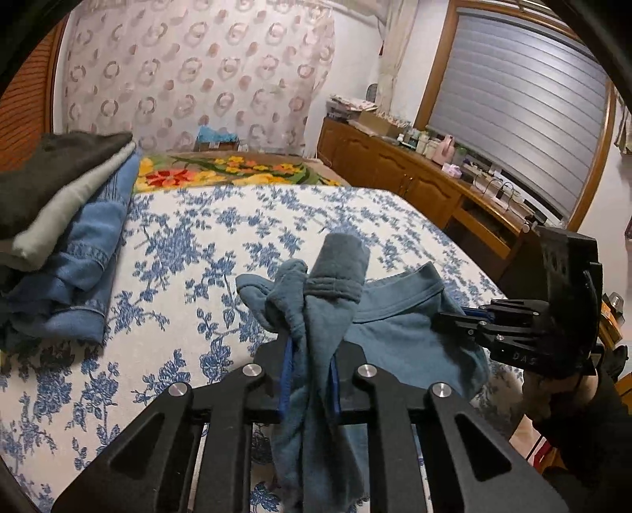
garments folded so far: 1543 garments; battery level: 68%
[request] Quick one: depth of the flowered blanket @ (236,169)?
[reply] About 111 centimetres
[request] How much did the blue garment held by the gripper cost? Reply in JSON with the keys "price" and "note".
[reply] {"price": null, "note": "The photo can't show what the garment cost, so I can't tell."}
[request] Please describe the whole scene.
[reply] A black gripper is holding a blue garment over a bed covered in a white and blue floral sheet, with a stack of folded clothes on the left. Another black gripper with a person's hand near it is on the right. Behind the bed are a patterned curtain, a wooden cabinet with items on top, and a window with a grey blind.
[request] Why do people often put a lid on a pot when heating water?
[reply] A lid keeps heat in, so the water boils sooner.
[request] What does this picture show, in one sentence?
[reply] It shows black grippers handling a blue garment on a floral-covered bed in a bedroom.
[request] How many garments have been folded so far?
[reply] So far, 1543 garments have been folded.
